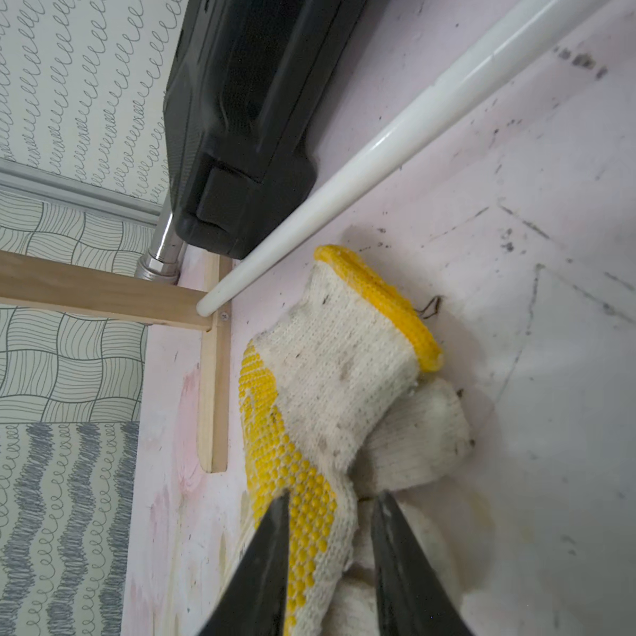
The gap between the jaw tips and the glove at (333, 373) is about 2 in.
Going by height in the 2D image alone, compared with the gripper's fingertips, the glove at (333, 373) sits higher.
